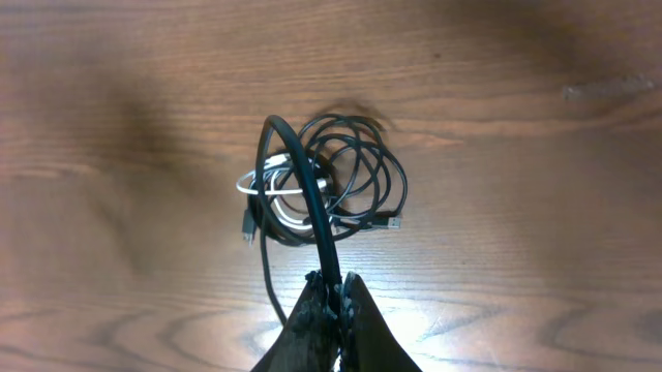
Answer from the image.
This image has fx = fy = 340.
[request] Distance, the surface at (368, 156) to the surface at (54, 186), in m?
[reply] approx. 0.420 m
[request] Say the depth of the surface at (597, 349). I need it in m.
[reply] approx. 0.343 m
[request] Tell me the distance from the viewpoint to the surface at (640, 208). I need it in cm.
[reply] approx. 33.5 cm
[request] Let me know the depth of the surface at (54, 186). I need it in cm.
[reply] approx. 44.6 cm
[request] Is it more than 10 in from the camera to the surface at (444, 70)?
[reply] yes
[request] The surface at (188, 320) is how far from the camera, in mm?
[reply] approx. 416 mm
